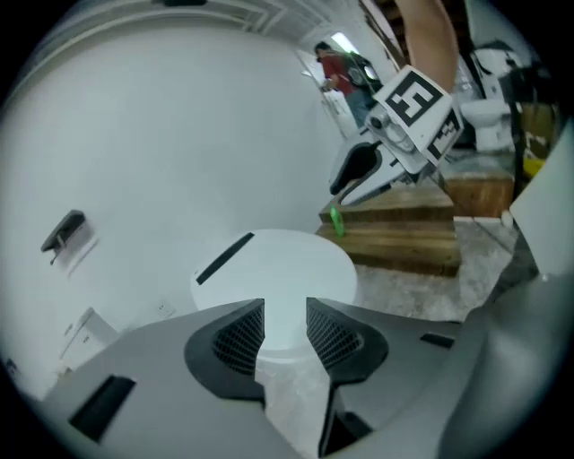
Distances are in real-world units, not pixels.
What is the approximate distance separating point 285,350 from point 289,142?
4.259 ft

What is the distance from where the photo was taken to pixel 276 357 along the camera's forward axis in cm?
22.2

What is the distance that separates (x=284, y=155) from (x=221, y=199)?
63.0cm

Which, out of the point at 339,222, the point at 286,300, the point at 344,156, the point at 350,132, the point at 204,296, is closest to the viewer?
the point at 344,156

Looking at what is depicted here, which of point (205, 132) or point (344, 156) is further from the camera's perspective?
point (205, 132)

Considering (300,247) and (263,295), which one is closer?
(263,295)

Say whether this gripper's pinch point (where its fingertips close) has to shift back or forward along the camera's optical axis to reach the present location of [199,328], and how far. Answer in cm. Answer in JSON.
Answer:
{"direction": "back", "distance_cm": 5.1}

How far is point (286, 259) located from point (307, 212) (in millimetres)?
826

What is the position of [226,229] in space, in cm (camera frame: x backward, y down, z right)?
(-74.6, -1.3, -35.1)

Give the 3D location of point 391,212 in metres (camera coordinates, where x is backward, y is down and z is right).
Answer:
(-0.815, -0.137, 0.738)

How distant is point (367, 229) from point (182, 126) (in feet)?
4.522

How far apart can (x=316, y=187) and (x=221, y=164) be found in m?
0.871

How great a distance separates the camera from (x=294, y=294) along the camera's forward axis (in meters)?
0.308

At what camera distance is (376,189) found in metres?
0.148

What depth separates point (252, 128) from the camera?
81.8 centimetres

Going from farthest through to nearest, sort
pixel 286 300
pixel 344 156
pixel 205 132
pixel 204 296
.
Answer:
pixel 205 132, pixel 204 296, pixel 286 300, pixel 344 156

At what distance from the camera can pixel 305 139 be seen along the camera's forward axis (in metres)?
1.169

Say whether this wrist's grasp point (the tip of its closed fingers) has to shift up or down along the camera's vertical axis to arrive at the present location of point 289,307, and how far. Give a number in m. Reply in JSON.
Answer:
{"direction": "down", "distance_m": 0.122}

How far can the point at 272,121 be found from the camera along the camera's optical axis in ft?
3.025

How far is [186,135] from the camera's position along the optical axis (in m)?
0.563

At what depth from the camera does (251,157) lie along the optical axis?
2.720 ft

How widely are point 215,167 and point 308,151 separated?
0.887 meters

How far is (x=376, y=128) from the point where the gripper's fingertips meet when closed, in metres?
0.214

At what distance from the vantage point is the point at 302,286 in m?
0.318

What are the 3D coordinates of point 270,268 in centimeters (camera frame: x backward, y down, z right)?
(-41.1, 11.6, -5.2)

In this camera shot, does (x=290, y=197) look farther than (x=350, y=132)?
No

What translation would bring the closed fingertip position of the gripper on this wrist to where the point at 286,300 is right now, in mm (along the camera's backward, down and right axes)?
(-191, 112, -9)
